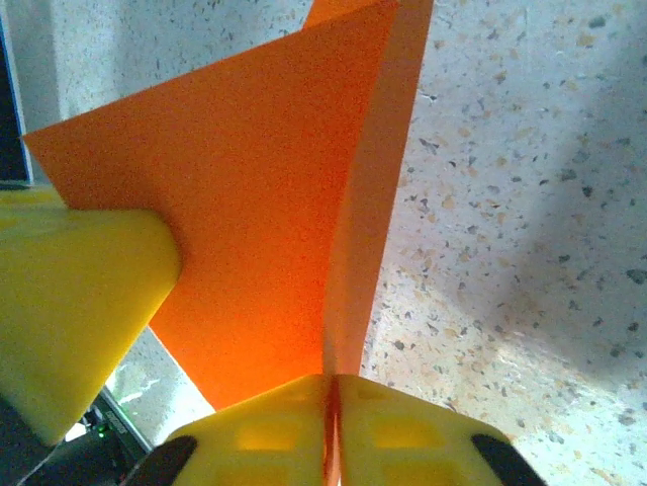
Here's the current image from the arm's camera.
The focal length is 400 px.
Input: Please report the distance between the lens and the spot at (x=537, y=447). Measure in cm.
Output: It's about 10.8 centimetres away.
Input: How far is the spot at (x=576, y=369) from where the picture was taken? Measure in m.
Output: Estimated at 0.097 metres.
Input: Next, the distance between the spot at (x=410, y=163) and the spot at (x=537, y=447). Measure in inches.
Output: It's about 3.4 inches.
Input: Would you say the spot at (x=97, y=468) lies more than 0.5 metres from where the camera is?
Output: nope
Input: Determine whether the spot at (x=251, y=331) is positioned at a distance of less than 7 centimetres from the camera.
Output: nope
